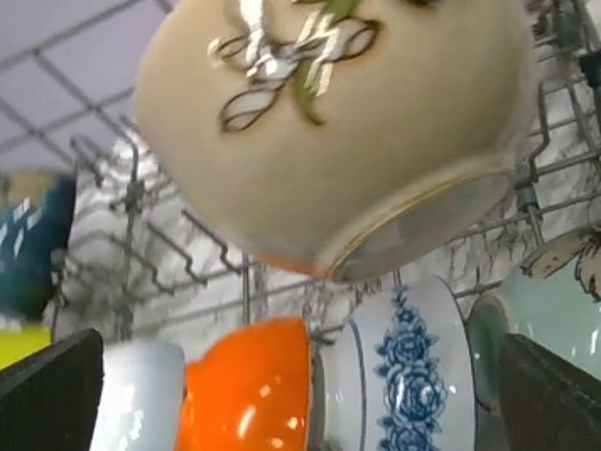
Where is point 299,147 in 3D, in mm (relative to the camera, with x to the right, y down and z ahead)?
(0, -18, 154)

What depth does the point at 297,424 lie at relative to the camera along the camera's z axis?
29.6 cm

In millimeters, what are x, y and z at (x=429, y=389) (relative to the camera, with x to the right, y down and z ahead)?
(53, 68, 267)

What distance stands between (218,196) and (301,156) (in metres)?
0.029

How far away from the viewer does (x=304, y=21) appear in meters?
0.147

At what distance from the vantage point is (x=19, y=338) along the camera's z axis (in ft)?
1.453

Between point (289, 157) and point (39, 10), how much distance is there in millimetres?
540

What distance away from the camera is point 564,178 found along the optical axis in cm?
43.5

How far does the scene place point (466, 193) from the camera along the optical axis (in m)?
0.171

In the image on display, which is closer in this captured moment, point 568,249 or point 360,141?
point 360,141

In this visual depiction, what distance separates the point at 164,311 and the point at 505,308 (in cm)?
33.6

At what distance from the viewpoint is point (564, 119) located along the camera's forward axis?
0.460 m

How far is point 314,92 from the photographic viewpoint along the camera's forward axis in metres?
0.149

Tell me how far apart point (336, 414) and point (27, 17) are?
0.486 meters

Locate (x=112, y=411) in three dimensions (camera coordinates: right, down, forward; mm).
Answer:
(-93, 92, 327)

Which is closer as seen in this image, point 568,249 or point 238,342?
point 568,249

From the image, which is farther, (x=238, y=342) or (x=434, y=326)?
(x=238, y=342)

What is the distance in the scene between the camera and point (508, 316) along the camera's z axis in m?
0.264

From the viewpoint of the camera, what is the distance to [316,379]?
0.997 ft

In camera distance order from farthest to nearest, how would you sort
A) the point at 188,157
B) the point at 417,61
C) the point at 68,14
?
1. the point at 68,14
2. the point at 188,157
3. the point at 417,61

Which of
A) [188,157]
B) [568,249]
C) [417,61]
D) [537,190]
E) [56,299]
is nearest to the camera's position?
[417,61]

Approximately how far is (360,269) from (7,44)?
20.22 inches

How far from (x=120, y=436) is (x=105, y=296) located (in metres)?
0.275
